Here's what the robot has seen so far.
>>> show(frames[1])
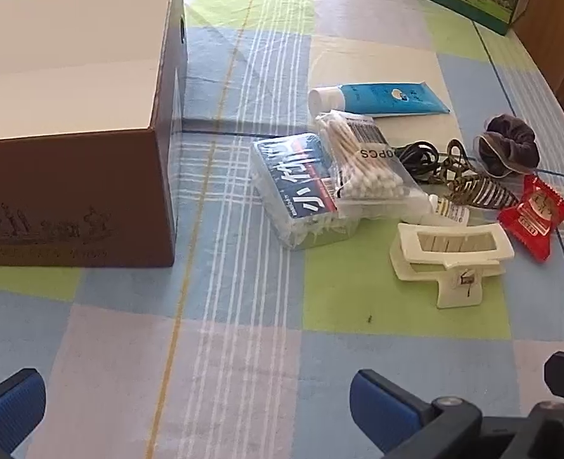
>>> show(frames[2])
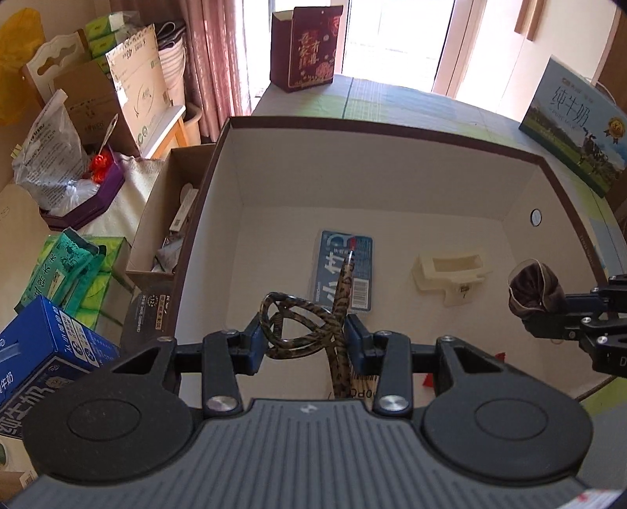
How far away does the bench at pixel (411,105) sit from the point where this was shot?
474 millimetres

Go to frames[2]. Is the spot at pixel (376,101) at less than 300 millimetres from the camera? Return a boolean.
false

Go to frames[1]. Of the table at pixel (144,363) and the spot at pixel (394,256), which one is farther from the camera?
the spot at pixel (394,256)

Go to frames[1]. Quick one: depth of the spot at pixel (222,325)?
274 millimetres

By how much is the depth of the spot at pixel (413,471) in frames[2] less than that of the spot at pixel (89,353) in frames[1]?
214 millimetres

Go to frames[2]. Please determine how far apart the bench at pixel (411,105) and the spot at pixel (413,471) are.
561 millimetres

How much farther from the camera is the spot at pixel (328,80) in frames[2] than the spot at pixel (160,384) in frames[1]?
240 millimetres

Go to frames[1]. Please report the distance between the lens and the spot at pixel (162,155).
233 millimetres

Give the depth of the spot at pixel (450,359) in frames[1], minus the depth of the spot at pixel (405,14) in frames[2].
-804 millimetres

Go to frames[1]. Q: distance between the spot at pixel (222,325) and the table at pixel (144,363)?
51 millimetres

